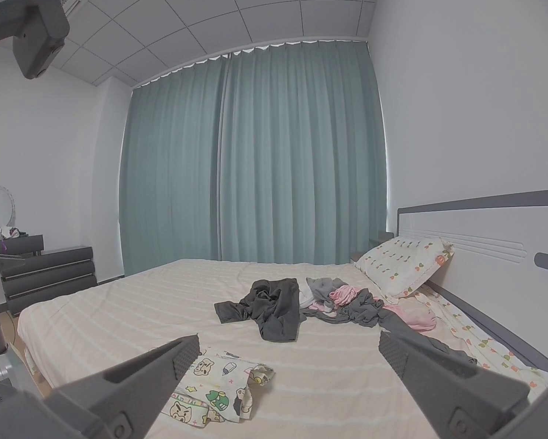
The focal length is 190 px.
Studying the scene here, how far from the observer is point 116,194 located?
7.408 ft

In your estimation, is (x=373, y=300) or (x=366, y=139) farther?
(x=366, y=139)

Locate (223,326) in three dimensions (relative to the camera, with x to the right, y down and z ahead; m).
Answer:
(-0.178, 0.360, 0.578)

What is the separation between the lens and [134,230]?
7.401ft

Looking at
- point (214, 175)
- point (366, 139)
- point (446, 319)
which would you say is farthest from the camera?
point (214, 175)

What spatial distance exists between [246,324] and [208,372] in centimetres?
29.0

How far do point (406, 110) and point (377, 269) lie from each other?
1.198m

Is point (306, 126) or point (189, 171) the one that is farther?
point (189, 171)

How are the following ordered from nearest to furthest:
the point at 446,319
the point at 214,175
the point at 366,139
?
the point at 446,319, the point at 366,139, the point at 214,175

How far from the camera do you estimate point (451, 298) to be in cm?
59.9

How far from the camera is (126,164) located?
2.282m

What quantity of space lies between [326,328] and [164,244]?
221.5 centimetres

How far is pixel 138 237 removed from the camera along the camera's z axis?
7.362 ft

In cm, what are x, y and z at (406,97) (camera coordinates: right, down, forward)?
(96.0, -93.9, 111.2)

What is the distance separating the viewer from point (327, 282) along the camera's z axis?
72.5cm

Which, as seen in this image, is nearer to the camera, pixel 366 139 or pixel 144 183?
pixel 366 139

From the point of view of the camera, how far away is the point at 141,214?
2221mm

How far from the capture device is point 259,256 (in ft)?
6.185

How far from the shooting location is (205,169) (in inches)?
79.38

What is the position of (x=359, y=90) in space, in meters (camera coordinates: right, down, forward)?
(0.879, -1.386, 1.715)

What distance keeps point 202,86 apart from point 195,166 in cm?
103.9

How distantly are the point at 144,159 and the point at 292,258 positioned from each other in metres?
2.267

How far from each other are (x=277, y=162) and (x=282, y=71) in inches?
44.34
